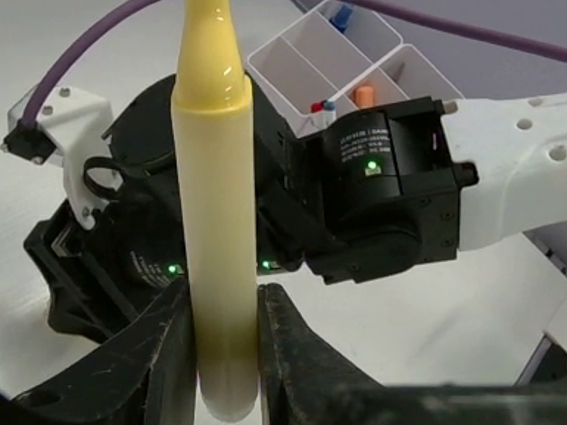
Prompt: Give the depth of pixel (90, 169) relative to the camera.
Response: The camera is 31.2cm from pixel (90, 169).

Prompt: From the camera, how far is pixel (50, 231)?
Response: Estimated at 31.7cm.

Prompt: Pixel (486, 356) and the cream stick @ (217, 162): which one is nearer to the camera?
Response: The cream stick @ (217, 162) is closer.

Prompt: What's the camera's distance to pixel (230, 91)?
Response: 10.0cm, roughly.

Prompt: If I'm looking through this camera, how far away is pixel (271, 424)?
Response: 3.3cm.

Prompt: Could you work out the distance between the cream stick @ (217, 162) and pixel (124, 372)?
Response: Looks like 4.0cm.

Prompt: From where this photo was taken, how far away is pixel (299, 109)?
Response: About 65.3cm from the camera.

